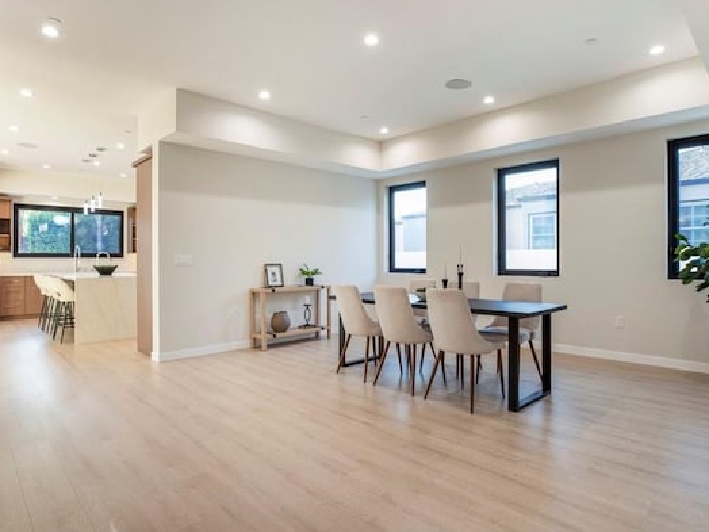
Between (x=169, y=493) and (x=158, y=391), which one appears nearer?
(x=169, y=493)

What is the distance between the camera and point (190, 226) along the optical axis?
5400 mm

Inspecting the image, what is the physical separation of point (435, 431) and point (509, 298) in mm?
2120

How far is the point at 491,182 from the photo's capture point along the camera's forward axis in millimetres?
6129

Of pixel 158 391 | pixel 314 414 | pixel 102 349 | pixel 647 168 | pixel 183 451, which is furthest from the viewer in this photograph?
pixel 102 349

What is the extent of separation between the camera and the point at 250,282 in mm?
6023

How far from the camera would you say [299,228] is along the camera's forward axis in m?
6.58

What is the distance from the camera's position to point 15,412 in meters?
3.44

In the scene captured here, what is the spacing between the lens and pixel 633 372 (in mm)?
4472

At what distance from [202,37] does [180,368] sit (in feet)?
10.6

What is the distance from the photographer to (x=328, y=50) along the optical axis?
3912 millimetres

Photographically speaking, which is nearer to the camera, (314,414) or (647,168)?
(314,414)

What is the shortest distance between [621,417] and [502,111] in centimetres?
374

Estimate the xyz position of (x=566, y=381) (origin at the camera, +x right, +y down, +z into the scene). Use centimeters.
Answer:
(201, 109, 420)

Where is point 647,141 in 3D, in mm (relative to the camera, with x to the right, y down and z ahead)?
(3160, -1340, 4799)

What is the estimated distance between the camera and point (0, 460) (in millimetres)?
2588

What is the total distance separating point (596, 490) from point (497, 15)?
320 cm

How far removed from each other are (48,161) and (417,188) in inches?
257

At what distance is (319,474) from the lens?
2403mm

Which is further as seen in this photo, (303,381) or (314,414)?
(303,381)

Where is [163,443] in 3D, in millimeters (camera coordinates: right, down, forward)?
(-1211, 1124, 2826)

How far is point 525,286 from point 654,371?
157 centimetres

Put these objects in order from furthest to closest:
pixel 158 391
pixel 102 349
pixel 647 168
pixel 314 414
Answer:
pixel 102 349 > pixel 647 168 > pixel 158 391 > pixel 314 414
